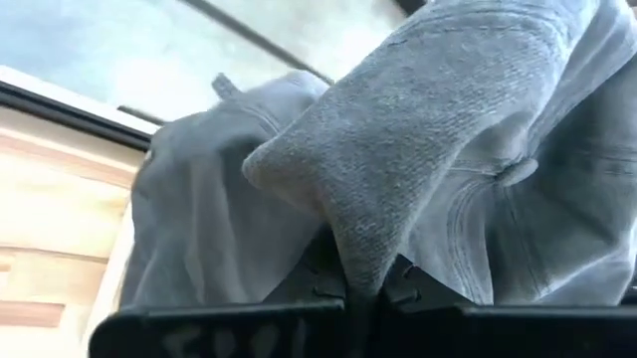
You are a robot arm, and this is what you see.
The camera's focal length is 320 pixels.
distance from camera to pixel (81, 143)? Give it in mm.
Answer:
410 millimeters
What's the camera's distance to pixel (411, 313)? Give it in mm.
Answer:
54 millimeters
Estimate the true distance between pixel (450, 297) and pixel (95, 202). Give it in mm.
Answer:
463 millimeters
What distance is pixel (34, 185) from the camera at? Give it in mm.
Answer:
366 millimeters
How far would I have to move to get from pixel (143, 115) to pixel (68, 101) in a straight line? Give it in mm.
Answer:
100 millimeters
Pixel (411, 313) from pixel (34, 185), distance? Give it in mm.
Answer:
465 millimeters
What depth does the camera see pixel (95, 202) at? Give it in mm.
Answer:
404 millimeters
Find the depth of pixel (450, 297). Give it in mm.
Answer:
61 millimeters
